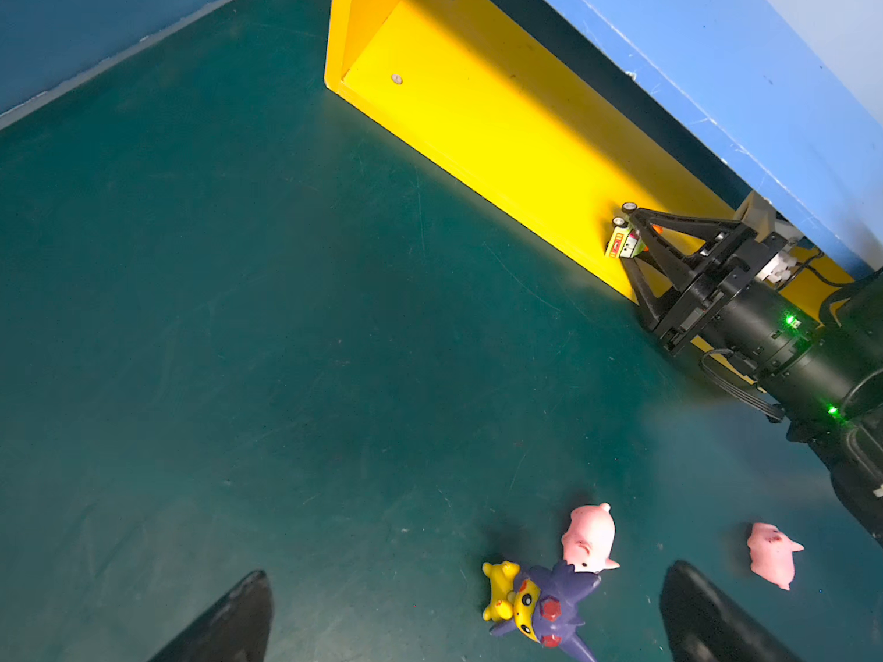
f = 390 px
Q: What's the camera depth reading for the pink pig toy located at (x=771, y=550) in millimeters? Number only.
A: 329
